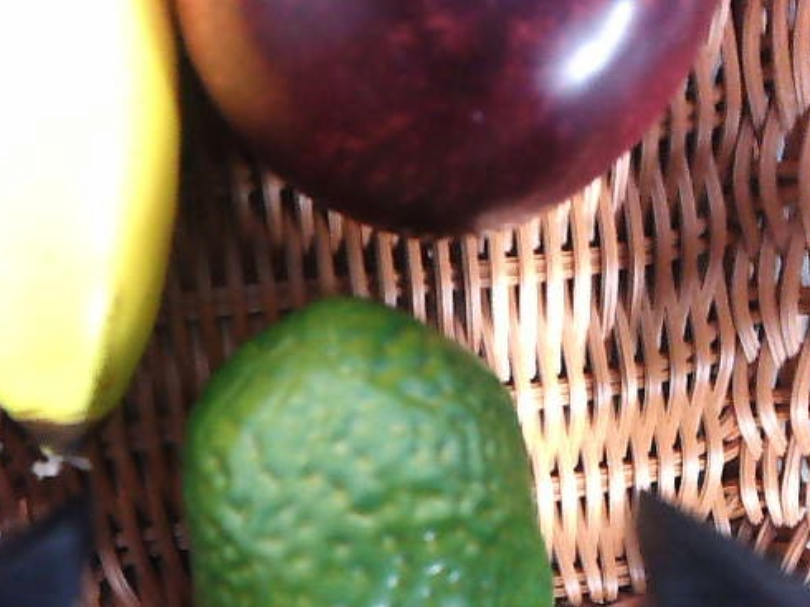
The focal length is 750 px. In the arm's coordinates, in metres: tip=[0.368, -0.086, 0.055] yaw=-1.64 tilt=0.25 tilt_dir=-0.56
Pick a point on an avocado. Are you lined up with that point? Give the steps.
Avocado: at (364, 528)
Going straight down, the gripper lands at: (372, 510)
Gap right in the picture ≈ -0.005 m
Gap up in the picture ≈ 0.010 m, ignoring height (the point only appears below the landing spot because of the viewpoint)
Picture right, in the arm's axes = (cos(yaw), sin(yaw)) = (cos(-1.64), sin(-1.64)) = (-0.069, -0.998)
Picture up, in the arm's axes = (-sin(yaw), cos(yaw)) = (0.998, -0.069)
Move = gap right × picture right + gap up × picture up = -0.005 × (-0.069, -0.998) + 0.010 × (0.998, -0.069) = (0.010, 0.004) m
Target = tip + move = (0.368, -0.086) + (0.010, 0.004) = (0.378, -0.082) m
Distance to move = √(0.010² + 0.004²) = 0.011 m
Lined up (within 0.02 m)? 0.011 < 0.02, so yes
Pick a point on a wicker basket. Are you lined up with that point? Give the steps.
Wicker basket: at (685, 344)
Going straight down, the gripper lands at: (372, 510)
Gap right in the picture ≈ 0.067 m
Gap up in the picture ≈ 0.022 m
Picture right, in the arm's axes = (cos(yaw), sin(yaw)) = (cos(-1.64), sin(-1.64)) = (-0.069, -0.998)
Picture up, in the arm's axes = (-sin(yaw), cos(yaw)) = (0.998, -0.069)
Move = gap right × picture right + gap up × picture up = 0.067 × (-0.069, -0.998) + 0.022 × (0.998, -0.069) = (0.017, -0.068) m
Target = tip + move = (0.368, -0.086) + (0.017, -0.068) = (0.385, -0.154) m
Distance to move = √(0.017² + (-0.068)²) = 0.070 m
Lined up (within 0.02 m)? 0.070 ≥ 0.02, so no
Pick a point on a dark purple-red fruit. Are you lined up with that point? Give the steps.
Dark purple-red fruit: at (453, 66)
Going straight down, the gripper lands at: (372, 510)
Gap right in the picture ≈ 0.005 m
Gap up in the picture ≈ 0.062 m
Picture right, in the arm's axes = (cos(yaw), sin(yaw)) = (cos(-1.64), sin(-1.64)) = (-0.069, -0.998)
Picture up, in the arm's axes = (-sin(yaw), cos(yaw)) = (0.998, -0.069)
Move = gap right × picture right + gap up × picture up = 0.005 × (-0.069, -0.998) + 0.062 × (0.998, -0.069) = (0.062, -0.009) m
Target = tip + move = (0.368, -0.086) + (0.062, -0.009) = (0.430, -0.095) m
Distance to move = √(0.062² + (-0.009)²) = 0.063 m
Lined up (within 0.02 m)? 0.063 ≥ 0.02, so no
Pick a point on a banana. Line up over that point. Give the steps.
Banana: at (25, 162)
Going straight down, the gripper lands at: (372, 510)
Gap right in the picture ≈ -0.046 m
Gap up in the picture ≈ 0.055 m
Picture right, in the arm's axes = (cos(yaw), sin(yaw)) = (cos(-1.64), sin(-1.64)) = (-0.069, -0.998)
Picture up, in the arm's axes = (-sin(yaw), cos(yaw)) = (0.998, -0.069)
Move = gap right × picture right + gap up × picture up = -0.046 × (-0.069, -0.998) + 0.055 × (0.998, -0.069) = (0.058, 0.042) m
Target = tip + move = (0.368, -0.086) + (0.058, 0.042) = (0.426, -0.044) m
Distance to move = √(0.058² + 0.042²) = 0.072 m
Lined up already (within 0.02 m)? 0.072 ≥ 0.02, so no
